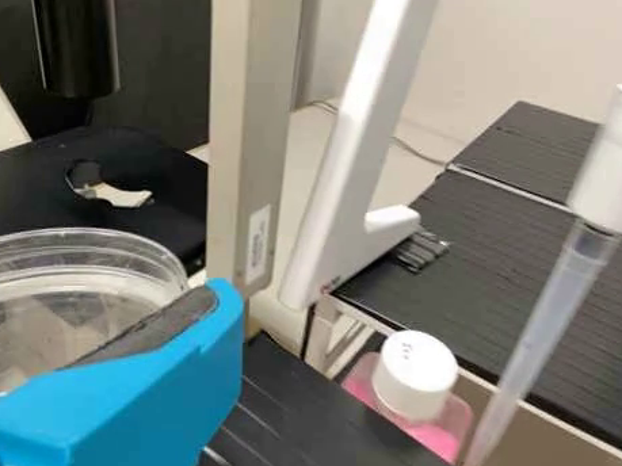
Question: How far off is the spot at column 86, row 84 from whoever took this picture in inches? Return JSON.
Answer: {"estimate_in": 14.7}

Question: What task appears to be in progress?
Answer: The gripper appears to be handling a pipette during laboratory liquid work.

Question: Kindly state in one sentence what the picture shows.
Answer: The picture shows a close view of a laboratory bench with a blue gripper finger, a clear round dish, a pipette-like tip and a white-capped bottle of pink liquid.

Question: What's the camera's distance to the spot at column 289, row 56 in inches? Return JSON.
Answer: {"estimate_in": 11.8}

Question: In this picture, how far from the camera is the point located at column 76, row 30 in inches? Return JSON.
Answer: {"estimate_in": 13.9}

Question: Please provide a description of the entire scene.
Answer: The photograph shows a laboratory-like workspace with dark, ridged surfaces, a clear round dish on the left and a pale upright post near the centre. A white-capped bottle containing pink liquid stands low in the gap between the surfaces, and a translucent pipette-like tip extends down the right side. A bright blue gripper finger with a dark pad reaches in from the lower left.

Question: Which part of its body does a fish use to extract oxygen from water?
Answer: A fish uses its gills to extract oxygen from water.

